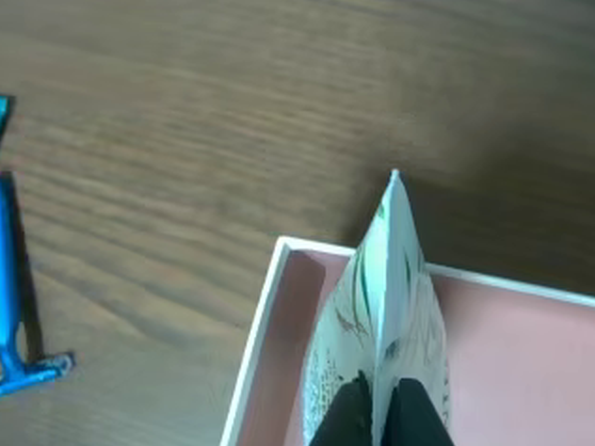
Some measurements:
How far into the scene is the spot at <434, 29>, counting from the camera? 12.3 inches
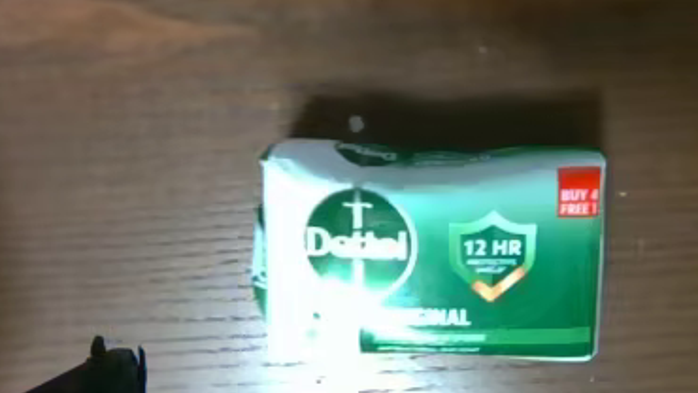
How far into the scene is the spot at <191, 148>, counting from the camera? 7.3 inches
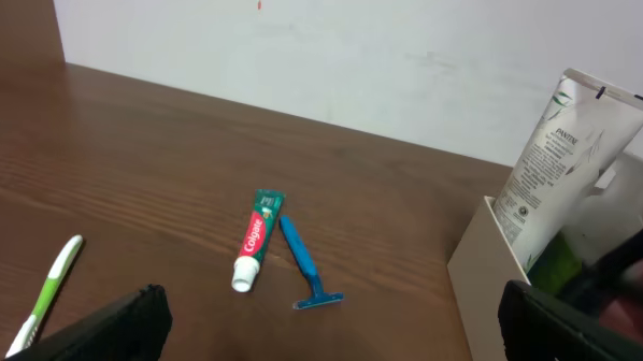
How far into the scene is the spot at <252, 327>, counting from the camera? 10.6 inches
